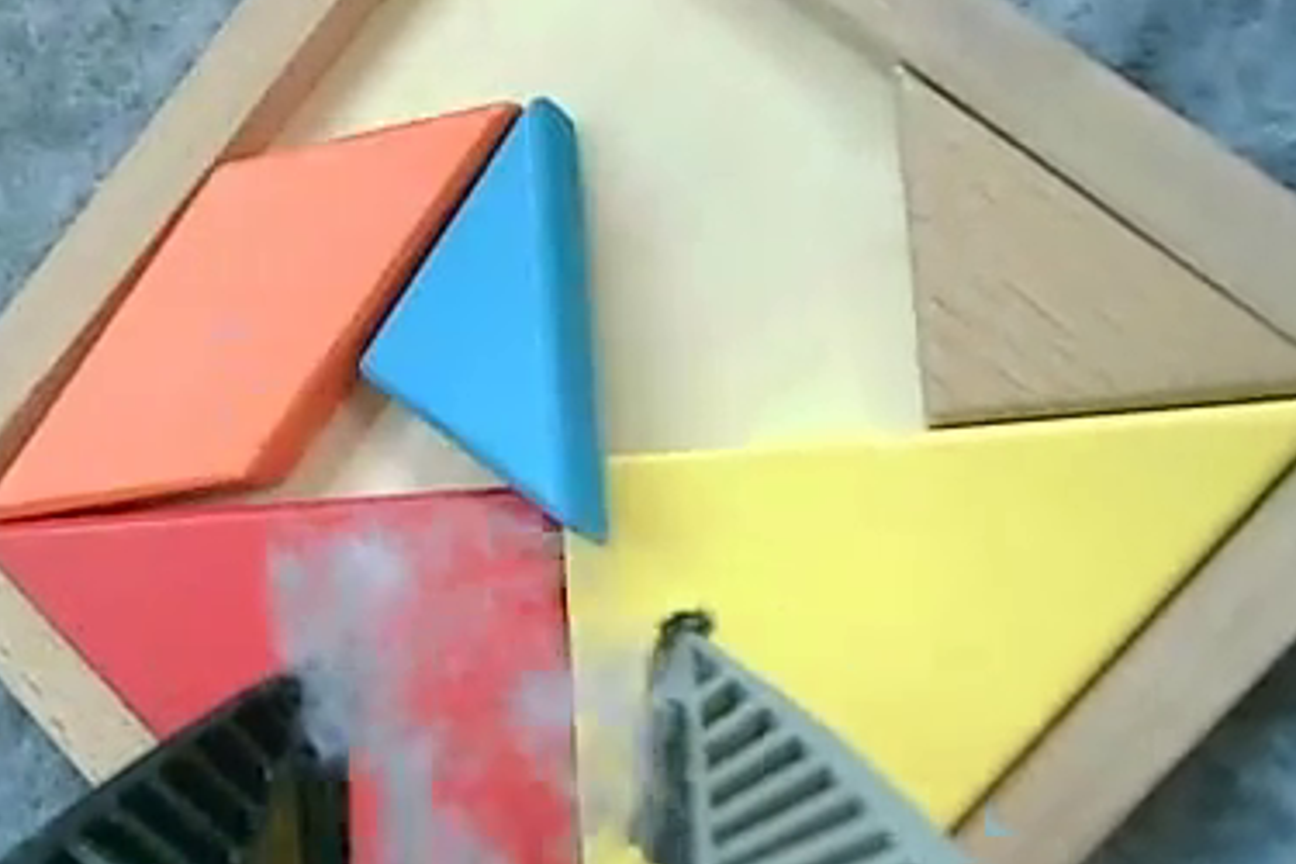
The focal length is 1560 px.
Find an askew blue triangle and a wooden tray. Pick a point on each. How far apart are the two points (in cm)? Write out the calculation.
Askew blue triangle: pixel (502, 330), depth ≈ 15.2 cm
Wooden tray: pixel (226, 133), depth ≈ 17.1 cm
Offset across the image ≈ 3.7 cm
Depth offset = 17.1 − 15.2 = 1.9 cm
Distance = √(offset across the image² + depth offset²) = √(3.7² + 1.9²) = 4.2 cm
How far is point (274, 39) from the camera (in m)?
0.170
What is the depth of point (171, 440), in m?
0.167
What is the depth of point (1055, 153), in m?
0.141
